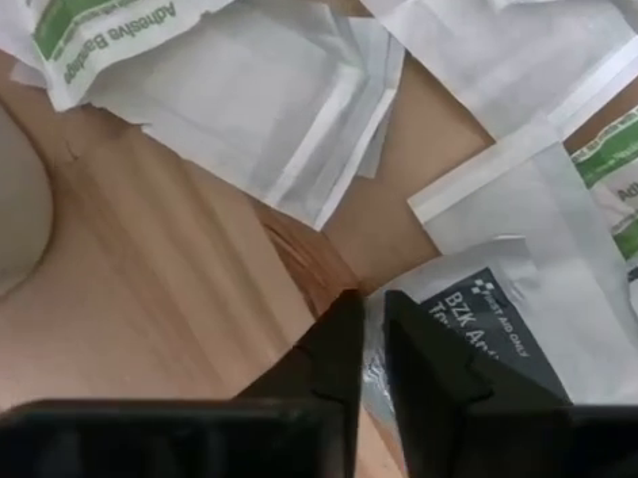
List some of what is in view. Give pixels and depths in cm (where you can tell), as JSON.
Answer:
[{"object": "wooden tabletop", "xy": [160, 278], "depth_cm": 9.9}, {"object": "dark-printed white packet", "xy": [478, 332]}]

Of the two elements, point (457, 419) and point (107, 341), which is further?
point (107, 341)

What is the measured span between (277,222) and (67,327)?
0.055m

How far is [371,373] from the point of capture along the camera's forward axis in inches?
3.97

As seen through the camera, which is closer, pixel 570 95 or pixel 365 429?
pixel 570 95

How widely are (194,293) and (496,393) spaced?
2.63 inches

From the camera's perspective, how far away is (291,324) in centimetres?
10.0

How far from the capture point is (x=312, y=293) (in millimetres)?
98

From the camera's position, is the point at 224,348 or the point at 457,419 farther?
the point at 224,348

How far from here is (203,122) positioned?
86mm

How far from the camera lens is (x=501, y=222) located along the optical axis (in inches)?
3.61

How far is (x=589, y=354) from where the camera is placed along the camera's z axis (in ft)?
0.311

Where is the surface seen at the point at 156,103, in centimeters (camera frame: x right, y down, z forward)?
(-3.1, -2.6, 8.7)

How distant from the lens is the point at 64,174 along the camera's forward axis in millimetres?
96

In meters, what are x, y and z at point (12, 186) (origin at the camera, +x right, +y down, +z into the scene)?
(-0.065, -0.011, 0.095)

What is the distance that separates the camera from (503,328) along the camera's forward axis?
0.095 meters

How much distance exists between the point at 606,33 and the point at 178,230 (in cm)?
9.1
